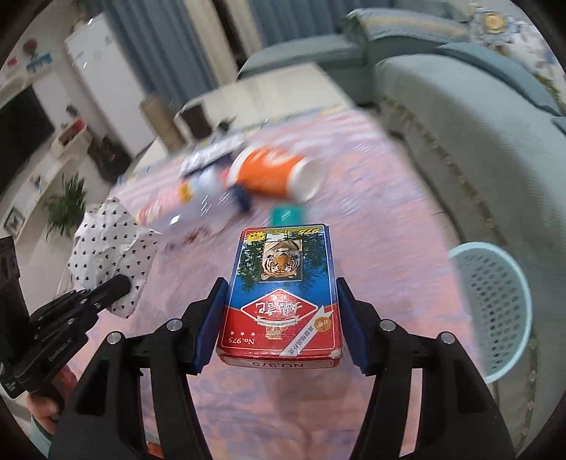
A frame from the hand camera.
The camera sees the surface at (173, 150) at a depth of 53.5 centimeters.
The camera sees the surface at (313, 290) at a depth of 10.5 centimeters.
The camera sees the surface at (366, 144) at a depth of 31.6 centimeters.
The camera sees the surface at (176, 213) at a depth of 26.7 centimeters.
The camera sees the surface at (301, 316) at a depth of 9.7 centimeters.
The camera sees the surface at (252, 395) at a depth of 16.0 centimeters.
